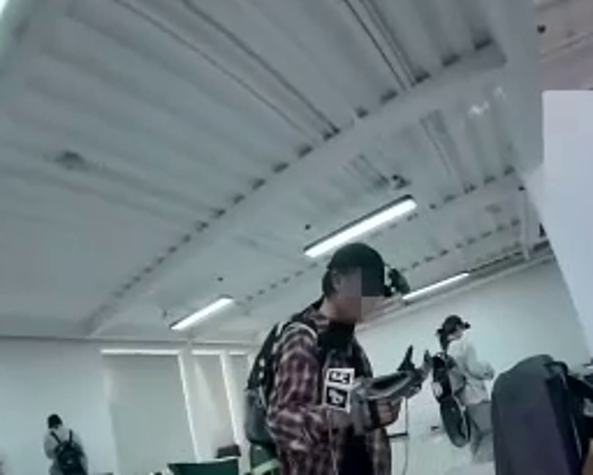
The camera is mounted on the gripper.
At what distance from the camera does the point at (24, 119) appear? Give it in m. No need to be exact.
1.91
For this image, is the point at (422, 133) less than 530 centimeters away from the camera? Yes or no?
yes
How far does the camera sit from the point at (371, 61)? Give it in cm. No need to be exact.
232
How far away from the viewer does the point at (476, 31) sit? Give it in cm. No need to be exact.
220
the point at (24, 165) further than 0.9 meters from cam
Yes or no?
yes
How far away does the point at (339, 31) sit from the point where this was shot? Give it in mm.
2090
